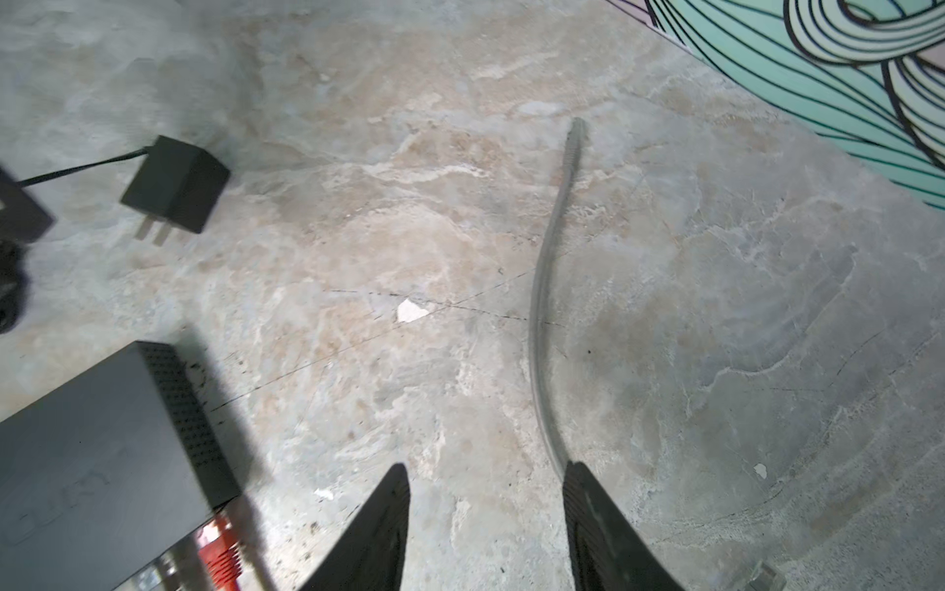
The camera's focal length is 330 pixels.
<question>Where does the red plug at (218, 550) sit relative to the end effector, in its frame, along all three axes?</question>
<answer>left by 5.5 inches, down by 4.2 inches, forward by 1.5 inches</answer>
